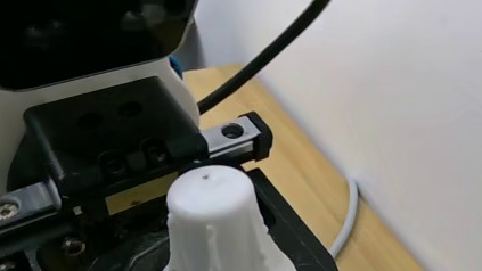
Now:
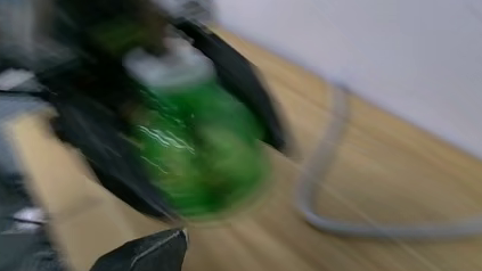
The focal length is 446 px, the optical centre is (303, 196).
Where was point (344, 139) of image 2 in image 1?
[345, 259]
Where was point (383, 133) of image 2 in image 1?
[389, 267]
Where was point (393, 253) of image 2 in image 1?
out of view
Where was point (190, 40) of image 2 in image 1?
moved
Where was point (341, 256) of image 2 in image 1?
out of view
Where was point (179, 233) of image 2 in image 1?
on the gripper
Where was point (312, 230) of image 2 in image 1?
out of view
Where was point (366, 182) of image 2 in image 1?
out of view
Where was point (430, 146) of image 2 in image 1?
out of view
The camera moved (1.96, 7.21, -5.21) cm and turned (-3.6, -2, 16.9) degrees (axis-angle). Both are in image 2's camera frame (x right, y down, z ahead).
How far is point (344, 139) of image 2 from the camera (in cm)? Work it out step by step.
In image 1: (345, 259)
Lens distortion: small
Without the rotation = (345, 259) rotated by (3.6, 2, -16.9) degrees = (373, 214)
Disparity in y = 214 − 139 = 75 px
Pixels from centre = 214 − 196 = 18 px
Depth = (focal length × move down − pixels from centre × move ahead) / disparity = (446 × 7.21 − 18 × (-5.21)) / 75 = (3215.66 − (-93.78)) / 75 = 3309.44 / 75 = 44.1 cm
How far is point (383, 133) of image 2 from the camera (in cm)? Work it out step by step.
In image 1: (389, 267)
Lens distortion: small
Without the rotation = (389, 267) rotated by (3.6, 2, -16.9) degrees = (417, 209)
Disparity in y = 209 − 133 = 76 px
Pixels from centre = 209 − 196 = 13 px
Depth = (focal length × move down − pixels from centre × move ahead) / disparity = (446 × 7.21 − 13 × (-5.21)) / 76 = (3215.66 − (-67.73)) / 76 = 3283.39 / 76 = 43.2 cm
